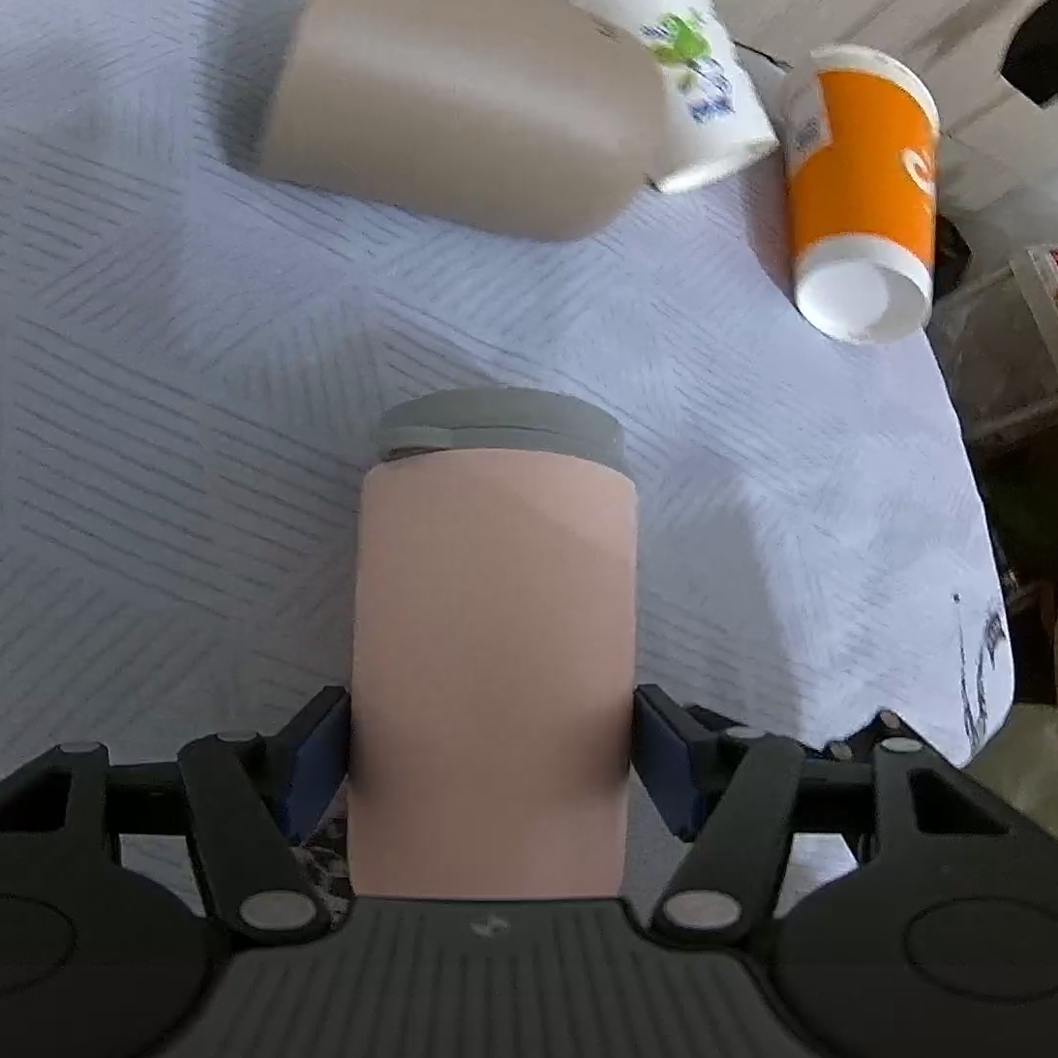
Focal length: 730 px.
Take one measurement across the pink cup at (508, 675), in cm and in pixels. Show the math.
True size ~ 5.3 cm
Endpoints: (353, 671), (633, 679)
Apparent size = sqrt((633 - 353)**2 + (679 - 671)**2) = 280 px
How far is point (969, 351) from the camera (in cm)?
88.6
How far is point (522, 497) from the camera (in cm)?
12.7
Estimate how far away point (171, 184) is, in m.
0.17
